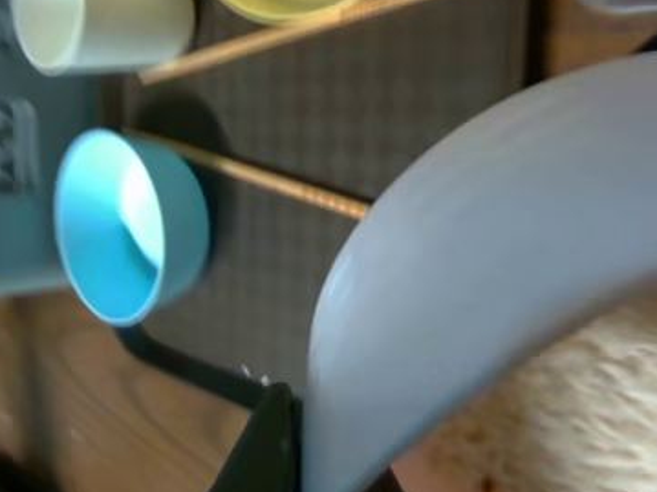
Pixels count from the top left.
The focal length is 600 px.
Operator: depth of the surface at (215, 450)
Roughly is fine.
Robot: 16 in
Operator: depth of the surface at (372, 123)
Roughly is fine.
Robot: 11 in
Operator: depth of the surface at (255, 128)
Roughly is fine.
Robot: 13 in
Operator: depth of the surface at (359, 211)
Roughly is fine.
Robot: 12 in
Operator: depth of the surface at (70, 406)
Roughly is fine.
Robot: 21 in
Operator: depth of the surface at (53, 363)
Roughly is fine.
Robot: 21 in
